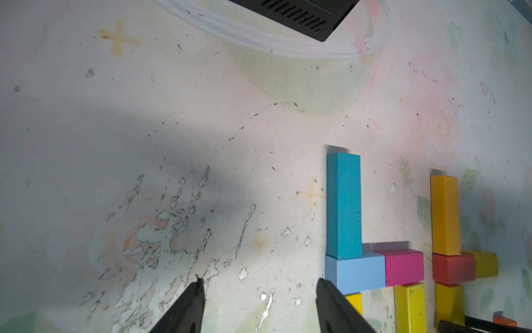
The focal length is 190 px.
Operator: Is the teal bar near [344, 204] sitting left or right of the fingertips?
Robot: right
